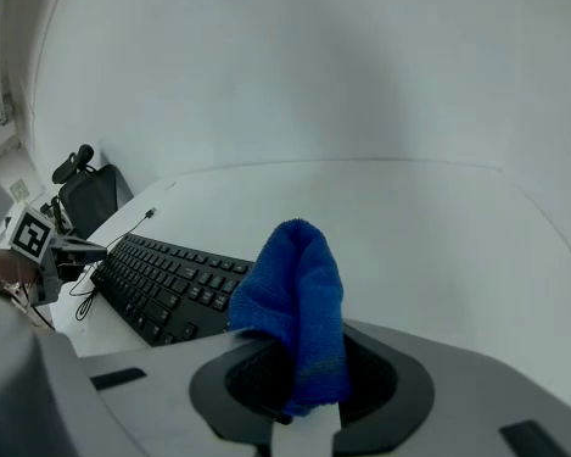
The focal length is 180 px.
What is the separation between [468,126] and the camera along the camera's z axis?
0.804 feet

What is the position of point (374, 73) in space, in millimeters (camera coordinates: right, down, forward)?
(167, -316, 276)

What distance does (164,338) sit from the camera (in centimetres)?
15.8

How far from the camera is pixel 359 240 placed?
0.749 feet

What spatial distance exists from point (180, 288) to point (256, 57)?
482 millimetres

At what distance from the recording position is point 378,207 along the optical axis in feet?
0.877

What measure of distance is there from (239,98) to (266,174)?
21.8cm

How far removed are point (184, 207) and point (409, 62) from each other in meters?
0.585

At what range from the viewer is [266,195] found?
0.378 m

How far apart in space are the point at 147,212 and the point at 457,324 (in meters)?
0.624

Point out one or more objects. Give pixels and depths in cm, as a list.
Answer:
- blue cloth (296,296): 9.7 cm

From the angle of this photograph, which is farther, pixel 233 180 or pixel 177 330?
pixel 233 180

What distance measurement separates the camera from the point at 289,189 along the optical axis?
0.375m

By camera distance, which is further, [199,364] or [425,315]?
[425,315]

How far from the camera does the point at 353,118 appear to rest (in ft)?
1.163

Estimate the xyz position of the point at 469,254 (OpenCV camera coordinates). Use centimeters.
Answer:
(22.6, 3.4, 16.1)

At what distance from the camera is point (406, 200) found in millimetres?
262

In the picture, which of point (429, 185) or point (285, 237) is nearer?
point (285, 237)
